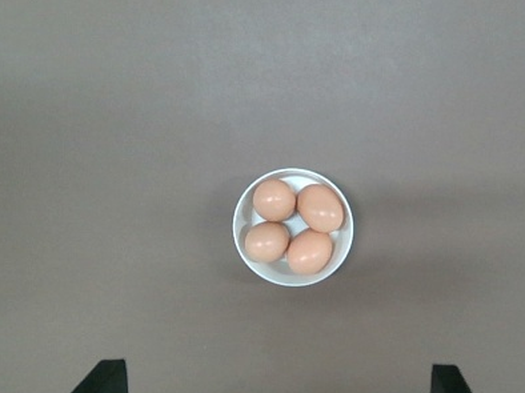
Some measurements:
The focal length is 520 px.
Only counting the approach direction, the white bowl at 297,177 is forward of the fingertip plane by 380 mm.
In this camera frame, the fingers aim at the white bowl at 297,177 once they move up.
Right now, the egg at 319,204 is 346 mm from the gripper tips.
